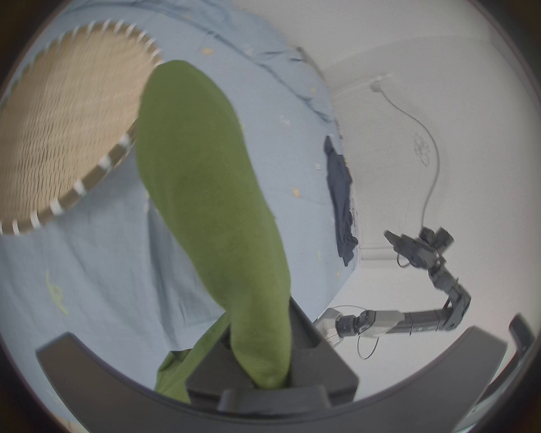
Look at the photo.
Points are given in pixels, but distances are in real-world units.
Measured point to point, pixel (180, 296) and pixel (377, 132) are 51.4 inches apart.
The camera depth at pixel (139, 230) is 5.6 inches.
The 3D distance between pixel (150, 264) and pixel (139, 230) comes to 1.8 inches.
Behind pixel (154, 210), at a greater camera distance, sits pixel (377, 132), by 25.6 inches.
